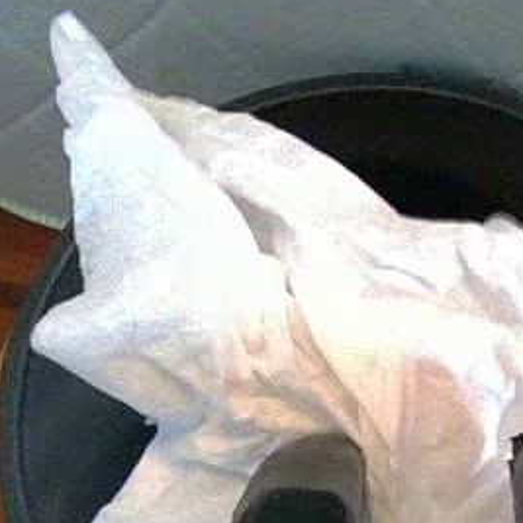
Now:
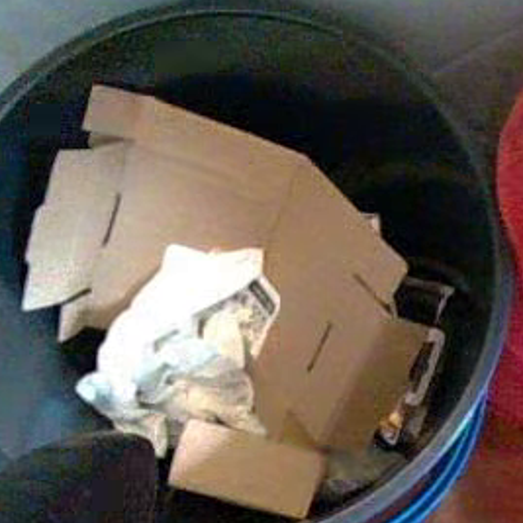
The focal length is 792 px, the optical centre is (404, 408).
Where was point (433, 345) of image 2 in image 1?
out of view
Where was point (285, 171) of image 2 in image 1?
hidden
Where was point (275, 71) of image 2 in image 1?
[475, 172]
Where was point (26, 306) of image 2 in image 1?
hidden
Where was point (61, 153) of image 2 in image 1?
hidden
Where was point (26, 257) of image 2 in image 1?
hidden
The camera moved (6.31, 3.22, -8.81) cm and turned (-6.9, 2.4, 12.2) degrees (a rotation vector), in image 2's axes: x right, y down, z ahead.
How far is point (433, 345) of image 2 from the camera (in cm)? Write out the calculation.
Same point in image 1: out of view, so can't triangulate
Estimated depth ≈ 48.9 cm
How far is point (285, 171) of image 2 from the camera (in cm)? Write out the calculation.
Same point in image 1: hidden, so can't triangulate
Estimated depth ≈ 50.0 cm
